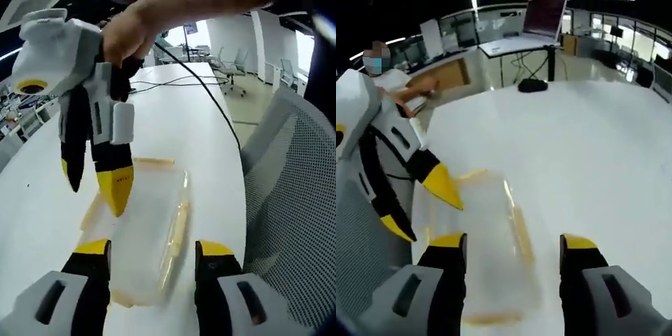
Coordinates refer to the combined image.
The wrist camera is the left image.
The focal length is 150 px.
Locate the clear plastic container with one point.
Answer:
(149, 210)

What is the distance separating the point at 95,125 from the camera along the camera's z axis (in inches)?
3.96

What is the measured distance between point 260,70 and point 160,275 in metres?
5.196

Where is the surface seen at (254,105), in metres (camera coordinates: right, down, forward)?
(1.584, -1.128, 2.175)

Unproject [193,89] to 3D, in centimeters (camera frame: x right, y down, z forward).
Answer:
(12.4, -35.9, 61.1)

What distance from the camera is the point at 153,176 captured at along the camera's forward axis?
11.04 inches

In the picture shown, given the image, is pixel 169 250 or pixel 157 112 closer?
pixel 169 250

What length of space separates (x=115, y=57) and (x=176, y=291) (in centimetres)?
25.2

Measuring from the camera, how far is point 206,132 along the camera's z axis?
14.25 inches

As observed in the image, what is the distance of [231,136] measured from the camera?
338 millimetres

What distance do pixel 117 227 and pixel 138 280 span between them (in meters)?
0.091

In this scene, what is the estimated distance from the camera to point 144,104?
0.556 m

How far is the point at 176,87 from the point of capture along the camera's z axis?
2.177ft

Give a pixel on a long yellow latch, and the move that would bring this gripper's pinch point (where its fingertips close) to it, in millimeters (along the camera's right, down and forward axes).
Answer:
(177, 231), offset (29, 36, 78)

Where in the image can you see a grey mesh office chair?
(310, 196)

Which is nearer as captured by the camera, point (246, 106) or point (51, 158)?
point (51, 158)

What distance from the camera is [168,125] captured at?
407mm

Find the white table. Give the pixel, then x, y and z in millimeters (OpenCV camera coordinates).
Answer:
[37,210], at (-320, 103, 249)

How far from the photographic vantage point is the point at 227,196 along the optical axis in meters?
0.230

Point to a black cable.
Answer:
[204, 85]

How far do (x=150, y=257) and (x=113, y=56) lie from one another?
22.9 centimetres
